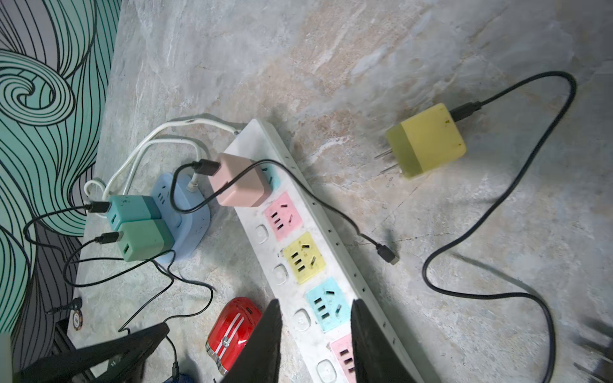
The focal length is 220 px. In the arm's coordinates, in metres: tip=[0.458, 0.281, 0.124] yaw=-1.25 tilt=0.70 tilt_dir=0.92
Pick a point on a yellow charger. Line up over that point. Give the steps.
Yellow charger: pixel (426, 140)
Spot straight below the gripper: (366, 260)
Error right in the picture ≈ 0.051 m
Error up in the picture ≈ 0.090 m
Picture right, in the arm's axes = (cos(yaw), sin(yaw)) = (cos(-1.25), sin(-1.25)) = (0.315, -0.949)
Picture up, in the arm's axes = (-sin(yaw), cos(yaw)) = (0.949, 0.315)
Move = error right × picture right + error up × picture up = 0.051 × (0.315, -0.949) + 0.090 × (0.949, 0.315) = (0.101, -0.020) m
Goal = tip + move = (0.458, 0.281) + (0.101, -0.020) = (0.559, 0.261) m
Length of the move = √(0.101² + (-0.020)²) = 0.103 m
Lined up before moving (within 0.02 m)? 0.103 ≥ 0.02, so no
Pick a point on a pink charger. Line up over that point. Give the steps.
Pink charger: pixel (238, 184)
Spot straight below the gripper: (366, 260)
Error right in the picture ≈ -0.090 m
Error up in the picture ≈ 0.062 m
Picture right, in the arm's axes = (cos(yaw), sin(yaw)) = (cos(-1.25), sin(-1.25)) = (0.315, -0.949)
Picture up, in the arm's axes = (-sin(yaw), cos(yaw)) = (0.949, 0.315)
Move = error right × picture right + error up × picture up = -0.090 × (0.315, -0.949) + 0.062 × (0.949, 0.315) = (0.030, 0.105) m
Goal = tip + move = (0.458, 0.281) + (0.030, 0.105) = (0.488, 0.386) m
Length of the move = √(0.030² + 0.105²) = 0.109 m
Lined up before moving (within 0.02 m)? 0.109 ≥ 0.02, so no
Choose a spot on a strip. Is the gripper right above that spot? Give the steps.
Strip: pixel (255, 138)
Spot straight below the gripper: (366, 260)
Error right in the picture ≈ -0.107 m
Error up in the picture ≈ 0.112 m
Picture right, in the arm's axes = (cos(yaw), sin(yaw)) = (cos(-1.25), sin(-1.25)) = (0.315, -0.949)
Picture up, in the arm's axes = (-sin(yaw), cos(yaw)) = (0.949, 0.315)
Move = error right × picture right + error up × picture up = -0.107 × (0.315, -0.949) + 0.112 × (0.949, 0.315) = (0.073, 0.137) m
Goal = tip + move = (0.458, 0.281) + (0.073, 0.137) = (0.531, 0.418) m
Length of the move = √(0.073² + 0.137²) = 0.155 m
Lined up (within 0.02 m)? 0.155 ≥ 0.02, so no
